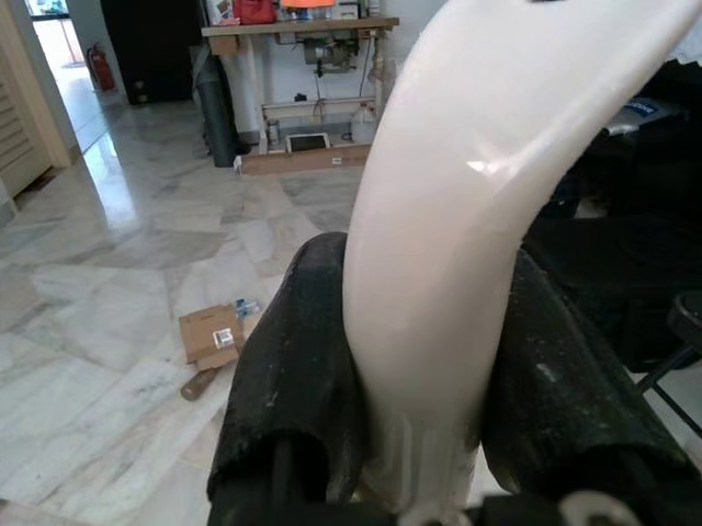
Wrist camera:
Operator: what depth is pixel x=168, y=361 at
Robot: approx. 1215 mm
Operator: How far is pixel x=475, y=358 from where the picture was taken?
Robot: approx. 58 mm
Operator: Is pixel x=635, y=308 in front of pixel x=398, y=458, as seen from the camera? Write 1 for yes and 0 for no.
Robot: 0
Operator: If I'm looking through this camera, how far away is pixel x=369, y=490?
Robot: approx. 70 mm
